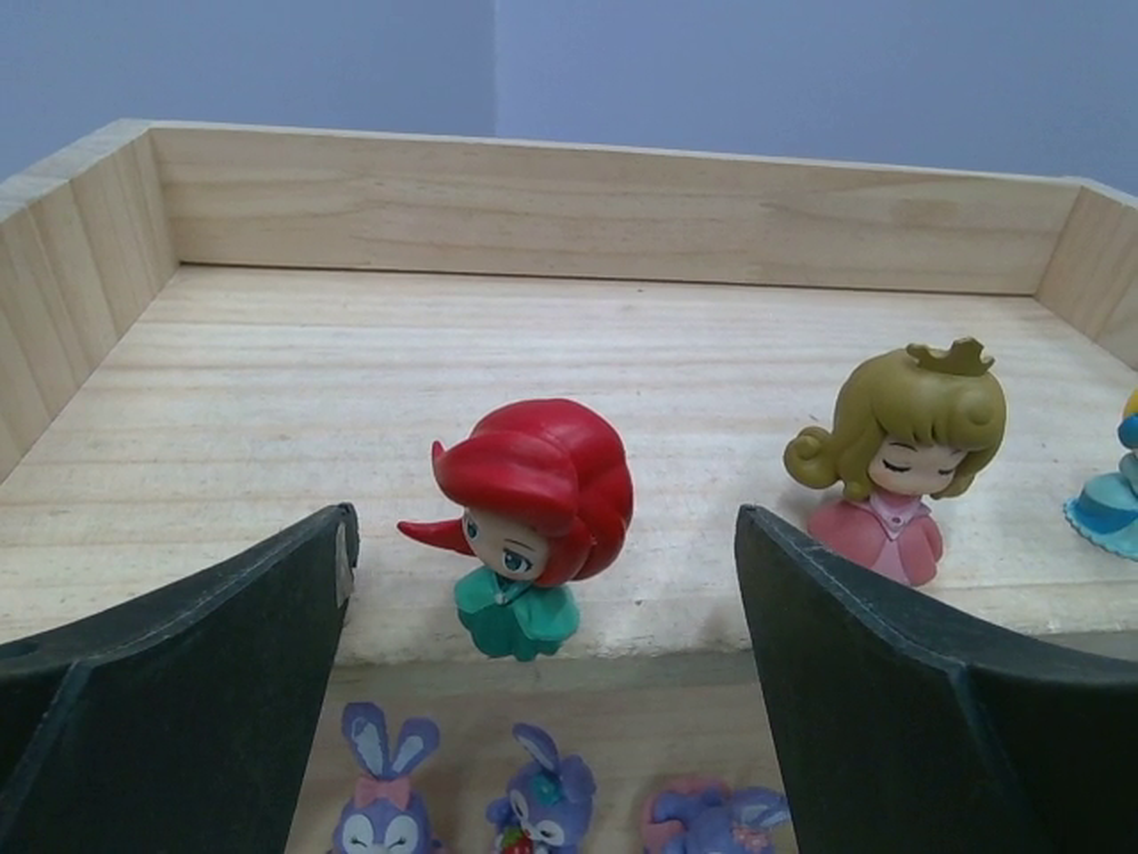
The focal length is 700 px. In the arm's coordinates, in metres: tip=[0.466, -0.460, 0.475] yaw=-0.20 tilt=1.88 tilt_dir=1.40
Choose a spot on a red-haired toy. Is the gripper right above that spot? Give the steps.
Red-haired toy: at (539, 479)
Where the gripper would land: (544, 523)
Gap right in the image: about -0.002 m
Gap up in the image: about -0.027 m (measured parallel to the ground, though from here the point appears above the landing spot)
Image right, in the arm's axes = (cos(yaw), sin(yaw)) = (cos(-0.20), sin(-0.20)) = (0.980, -0.199)
Image up, in the arm's axes = (-sin(yaw), cos(yaw)) = (0.199, 0.980)
Move = gap right * image right + gap up * image up = -0.002 * (0.980, -0.199) + (-0.027) * (0.199, 0.980) = (-0.007, -0.026) m
Target = tip + move = (0.466, -0.460) + (-0.007, -0.026) = (0.459, -0.486) m
Distance to move = sqrt((-0.007)^2 + (-0.026)^2) = 0.027 m
Lined up (within 0.02 m)? 0.027 >= 0.02, so no
